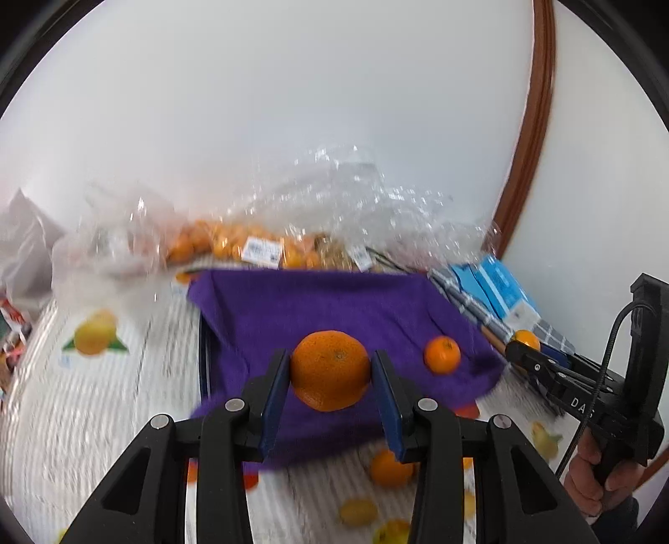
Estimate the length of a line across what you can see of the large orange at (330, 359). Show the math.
Real size ≈ 3.9 cm
Edges: (330, 330), (330, 411)
Size in the image = 411 - 330 = 81 px
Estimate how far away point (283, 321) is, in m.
0.285
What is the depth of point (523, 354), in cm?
16.2
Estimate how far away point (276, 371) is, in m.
0.097
